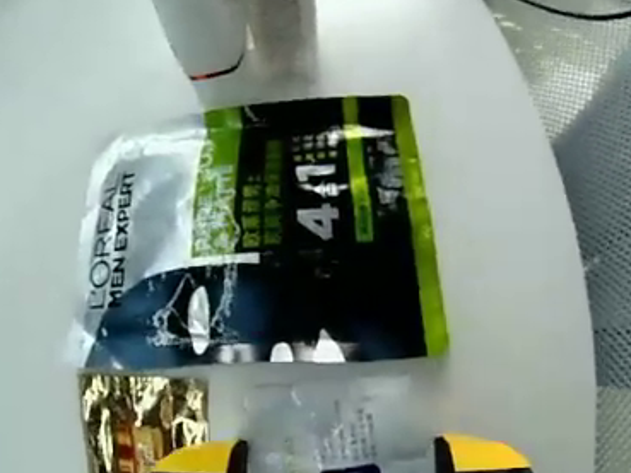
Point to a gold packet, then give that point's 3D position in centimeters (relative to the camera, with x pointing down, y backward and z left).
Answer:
(142,426), at (7.2, -11.7, 7.0)

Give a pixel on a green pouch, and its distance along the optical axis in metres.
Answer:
(267, 229), 0.141 metres

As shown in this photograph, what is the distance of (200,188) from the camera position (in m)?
0.150

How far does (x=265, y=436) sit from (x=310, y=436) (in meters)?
0.016

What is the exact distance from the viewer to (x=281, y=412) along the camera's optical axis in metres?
0.118

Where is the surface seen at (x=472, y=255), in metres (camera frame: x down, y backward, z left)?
(0.006, -0.135, -0.063)

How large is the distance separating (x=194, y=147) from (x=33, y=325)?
11.9 centimetres

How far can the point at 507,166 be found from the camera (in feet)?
0.491

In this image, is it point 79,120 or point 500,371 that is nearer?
point 500,371

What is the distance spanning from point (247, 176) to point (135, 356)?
3.42 inches

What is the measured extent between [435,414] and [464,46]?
195 millimetres

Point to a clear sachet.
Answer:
(332, 456)

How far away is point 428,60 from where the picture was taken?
176 millimetres

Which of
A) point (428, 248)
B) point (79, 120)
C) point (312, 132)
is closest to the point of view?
point (428, 248)

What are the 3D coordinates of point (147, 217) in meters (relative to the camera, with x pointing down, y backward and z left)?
(-0.010, -0.148, 0.074)

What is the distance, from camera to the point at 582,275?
0.424ft

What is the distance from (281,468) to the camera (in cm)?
11.1

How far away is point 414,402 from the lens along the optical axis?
11.7 centimetres

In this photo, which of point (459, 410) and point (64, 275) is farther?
point (64, 275)

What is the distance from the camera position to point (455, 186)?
146 millimetres
